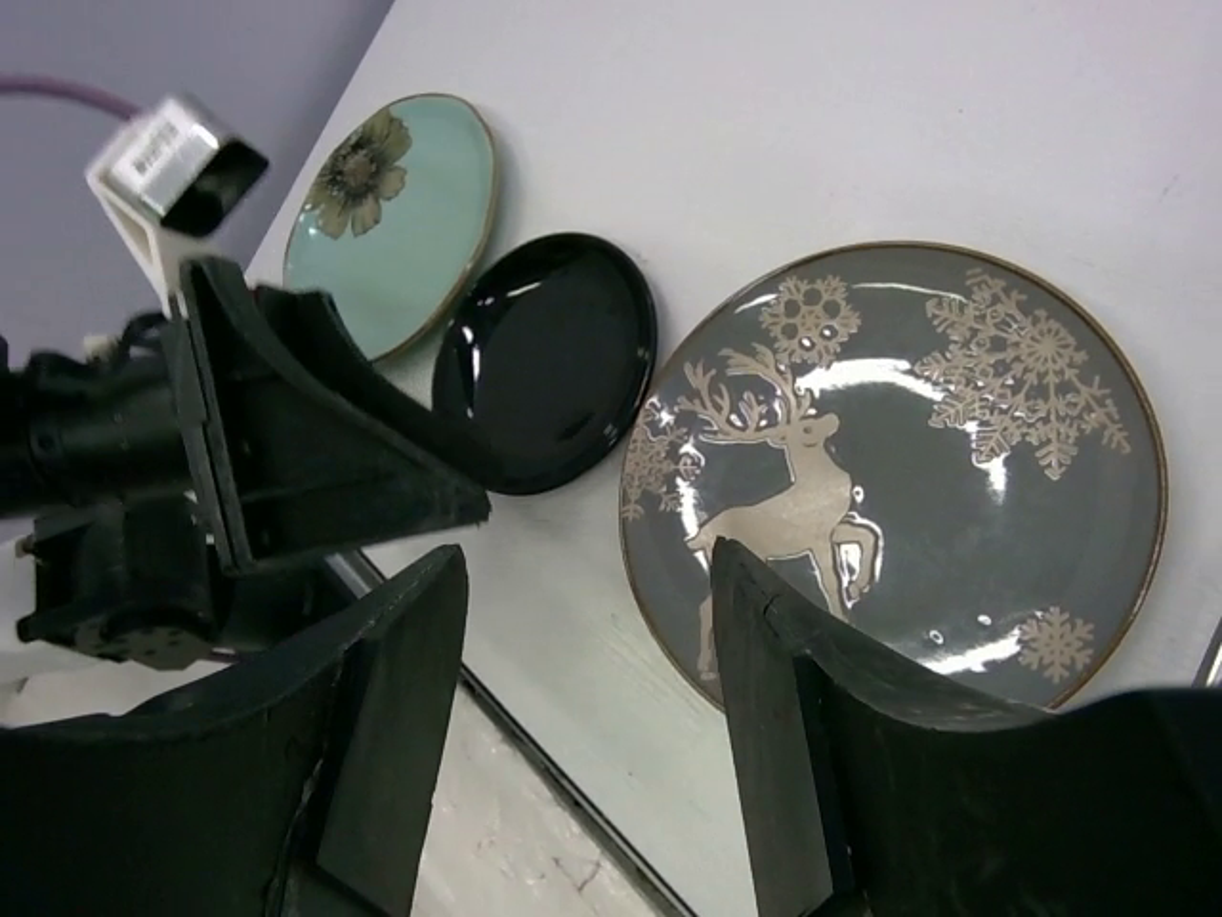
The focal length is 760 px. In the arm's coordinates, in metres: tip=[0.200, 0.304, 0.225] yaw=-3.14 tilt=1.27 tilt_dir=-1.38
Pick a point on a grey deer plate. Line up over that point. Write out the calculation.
Grey deer plate: pixel (902, 419)
Spot straight below the gripper: (846, 647)
Gap right in the picture ≈ 0.034 m
Gap up in the picture ≈ 0.090 m
Picture right, in the arm's axes = (cos(yaw), sin(yaw)) = (cos(-3.14), sin(-3.14)) = (-1.000, -0.002)
Picture up, in the arm's axes = (-sin(yaw), cos(yaw)) = (0.002, -1.000)
Move = gap right × picture right + gap up × picture up = 0.034 × (-1.000, -0.002) + 0.090 × (0.002, -1.000) = (-0.034, -0.090) m
New position = tip + move = (0.200, 0.304) + (-0.034, -0.090) = (0.166, 0.214) m
Length of the move = √((-0.034)² + (-0.090)²) = 0.096 m
Already lined up (within 0.02 m)? 0.096 ≥ 0.02, so no
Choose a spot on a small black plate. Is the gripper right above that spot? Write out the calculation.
Small black plate: pixel (548, 348)
Spot straight below the gripper: (846, 647)
Gap right in the picture ≈ -0.143 m
Gap up in the picture ≈ 0.171 m
Picture right, in the arm's axes = (cos(yaw), sin(yaw)) = (cos(-3.14), sin(-3.14)) = (-1.000, -0.002)
Picture up, in the arm's axes = (-sin(yaw), cos(yaw)) = (0.002, -1.000)
Move = gap right × picture right + gap up × picture up = -0.143 × (-1.000, -0.002) + 0.171 × (0.002, -1.000) = (0.143, -0.171) m
New position = tip + move = (0.200, 0.304) + (0.143, -0.171) = (0.343, 0.133) m
Length of the move = √(0.143² + (-0.171)²) = 0.223 m
Lined up (within 0.02 m)? 0.223 ≥ 0.02, so no
